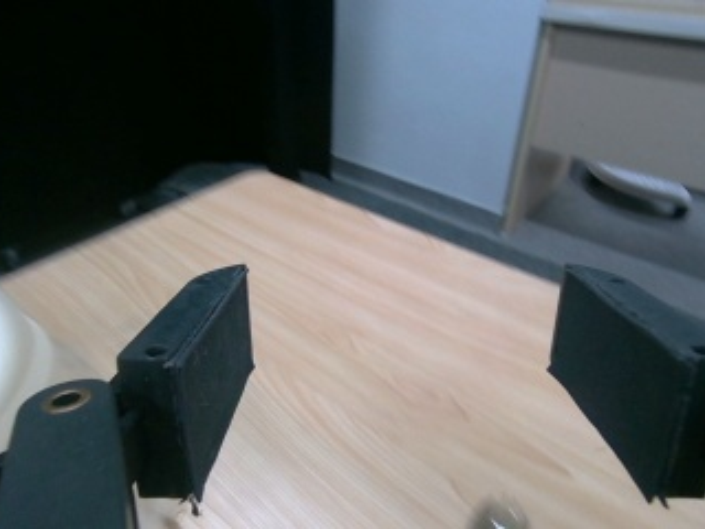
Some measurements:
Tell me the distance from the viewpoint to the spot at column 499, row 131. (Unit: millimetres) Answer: Around 1471 mm.
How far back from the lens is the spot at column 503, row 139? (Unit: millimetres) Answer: Around 1475 mm.
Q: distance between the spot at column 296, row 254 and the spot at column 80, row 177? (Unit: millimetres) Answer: Around 1230 mm.
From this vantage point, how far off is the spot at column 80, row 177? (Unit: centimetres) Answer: Around 143.5 cm.
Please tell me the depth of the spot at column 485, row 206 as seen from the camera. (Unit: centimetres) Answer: Around 163.0 cm.
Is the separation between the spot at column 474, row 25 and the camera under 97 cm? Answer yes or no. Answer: No.
